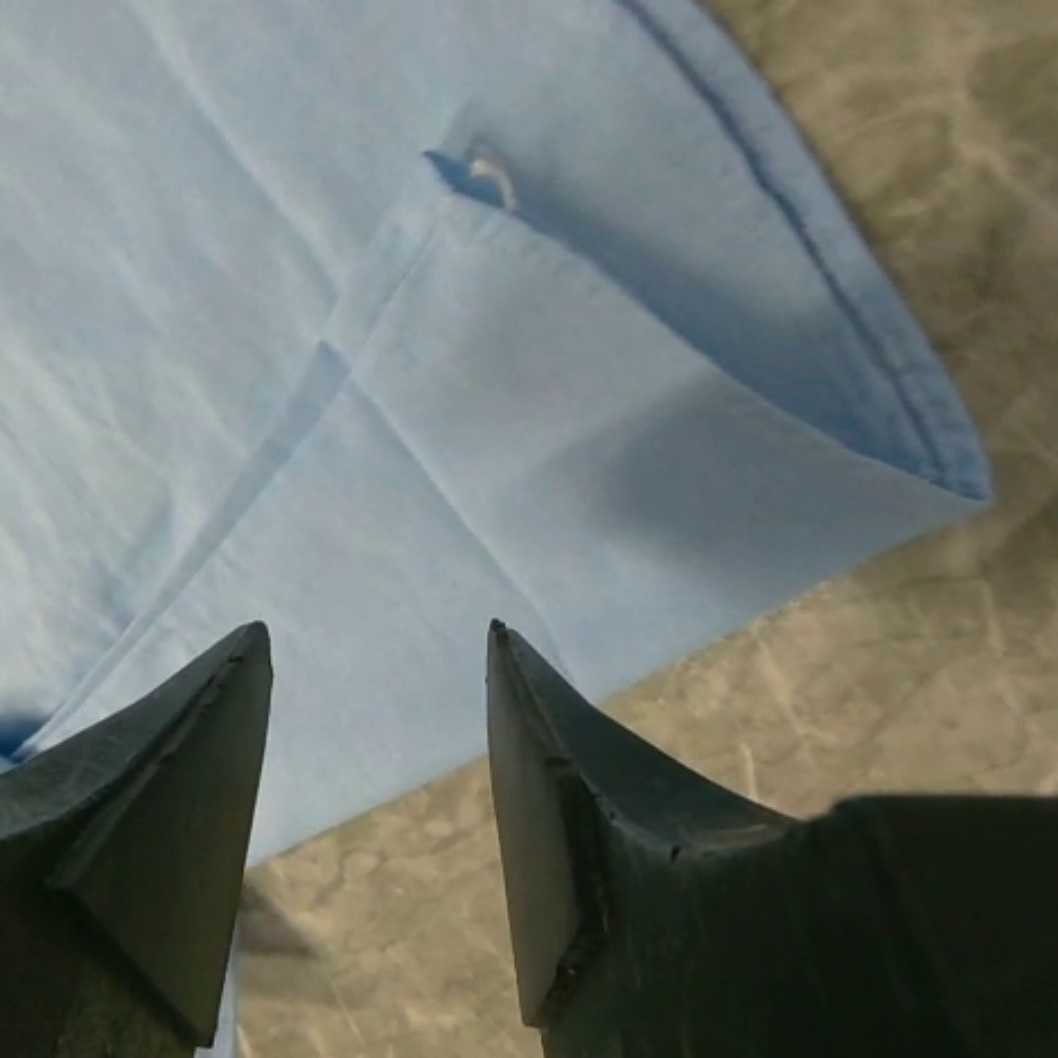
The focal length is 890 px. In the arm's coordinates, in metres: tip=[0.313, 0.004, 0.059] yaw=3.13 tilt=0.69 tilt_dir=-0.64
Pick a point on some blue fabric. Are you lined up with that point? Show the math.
Blue fabric: pixel (109, 332)
Where the gripper would land, going straight down: (512, 534)
Error right in the picture ≈ -0.116 m
Error up in the picture ≈ 0.026 m
Picture right, in the arm's axes = (cos(yaw), sin(yaw)) = (cos(3.13), sin(3.13)) = (-1.000, 0.012)
Picture up, in the arm's axes = (-sin(yaw), cos(yaw)) = (-0.012, -1.000)
Move = error right × picture right + error up × picture up = -0.116 × (-1.000, 0.012) + 0.026 × (-0.012, -1.000) = (0.116, -0.027) m
New position = tip + move = (0.313, 0.004) + (0.116, -0.027) = (0.429, -0.023) m
Length of the move = √(0.116² + (-0.027)²) = 0.119 m
Lined up (within 0.02 m)? 0.119 ≥ 0.02, so no
